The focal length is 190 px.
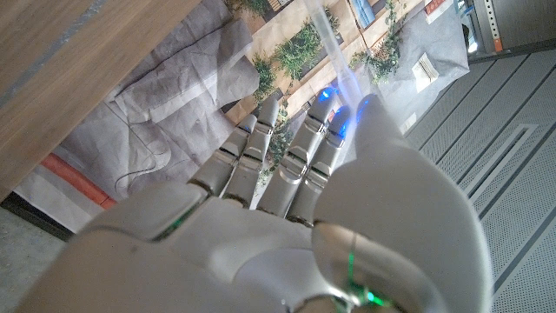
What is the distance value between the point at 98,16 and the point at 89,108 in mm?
298

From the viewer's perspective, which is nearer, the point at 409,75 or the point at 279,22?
the point at 279,22

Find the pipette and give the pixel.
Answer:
[333, 39]

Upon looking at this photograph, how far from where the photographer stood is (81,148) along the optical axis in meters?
0.55

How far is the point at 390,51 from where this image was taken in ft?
2.44

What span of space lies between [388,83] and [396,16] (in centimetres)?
22.8

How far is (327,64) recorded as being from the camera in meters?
0.69

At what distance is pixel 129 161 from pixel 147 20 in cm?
37.1

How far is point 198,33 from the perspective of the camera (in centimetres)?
57.9

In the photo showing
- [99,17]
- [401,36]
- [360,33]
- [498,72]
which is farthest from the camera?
[498,72]

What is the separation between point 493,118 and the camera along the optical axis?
139.6cm

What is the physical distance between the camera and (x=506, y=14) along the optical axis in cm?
148.0

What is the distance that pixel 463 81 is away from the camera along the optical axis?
180.7 centimetres

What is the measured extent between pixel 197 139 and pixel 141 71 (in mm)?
227

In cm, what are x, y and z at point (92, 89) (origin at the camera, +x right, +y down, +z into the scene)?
(-45.4, -16.3, 46.4)

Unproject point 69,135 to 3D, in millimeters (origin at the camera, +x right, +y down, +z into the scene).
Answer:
(-589, -72, 537)

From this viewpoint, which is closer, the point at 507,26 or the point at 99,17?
the point at 99,17

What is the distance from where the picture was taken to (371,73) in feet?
2.40
